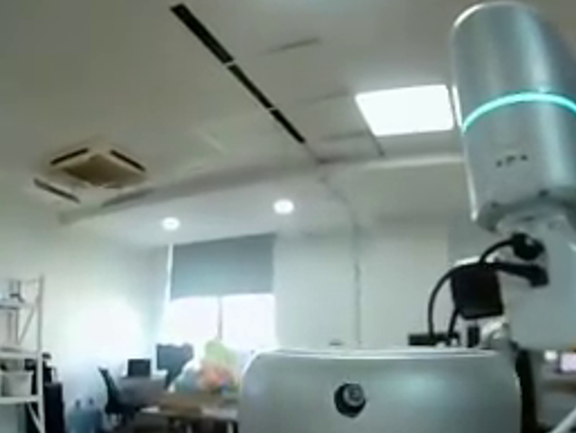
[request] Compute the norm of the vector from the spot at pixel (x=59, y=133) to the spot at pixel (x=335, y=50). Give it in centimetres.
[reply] 221
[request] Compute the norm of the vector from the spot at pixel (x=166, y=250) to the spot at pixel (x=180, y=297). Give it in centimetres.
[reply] 69
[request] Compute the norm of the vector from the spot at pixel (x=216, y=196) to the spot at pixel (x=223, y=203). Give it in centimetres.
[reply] 19
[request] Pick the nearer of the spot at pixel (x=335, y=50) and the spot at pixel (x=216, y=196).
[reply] spot at pixel (x=335, y=50)
